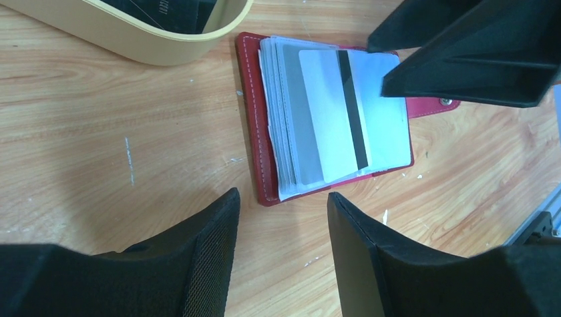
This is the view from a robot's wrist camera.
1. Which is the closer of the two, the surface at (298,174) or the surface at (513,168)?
surface at (298,174)
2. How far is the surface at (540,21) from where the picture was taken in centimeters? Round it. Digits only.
14
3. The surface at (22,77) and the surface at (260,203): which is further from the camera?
surface at (260,203)
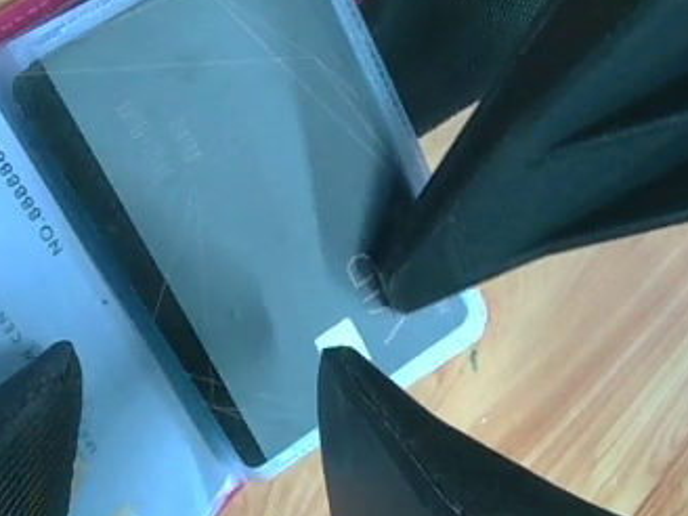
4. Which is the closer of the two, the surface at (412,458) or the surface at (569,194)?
surface at (412,458)
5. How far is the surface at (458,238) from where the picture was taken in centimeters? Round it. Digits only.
16
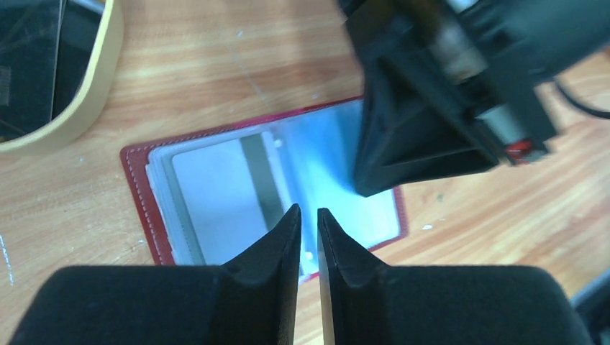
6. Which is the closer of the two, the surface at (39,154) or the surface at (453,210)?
surface at (39,154)
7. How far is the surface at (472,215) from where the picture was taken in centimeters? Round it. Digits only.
25
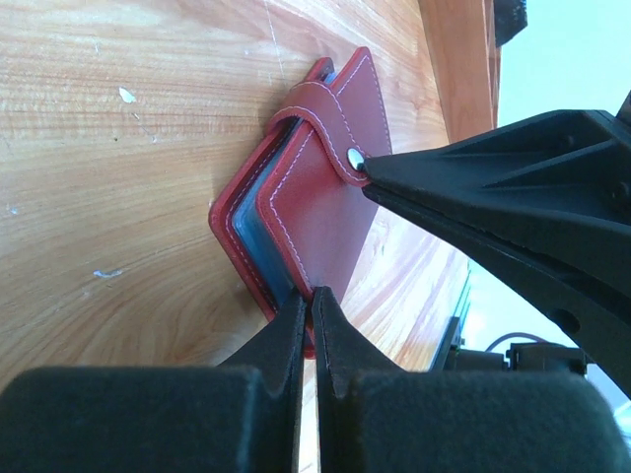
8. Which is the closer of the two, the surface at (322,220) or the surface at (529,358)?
surface at (322,220)
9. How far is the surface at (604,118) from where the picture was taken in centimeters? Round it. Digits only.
14
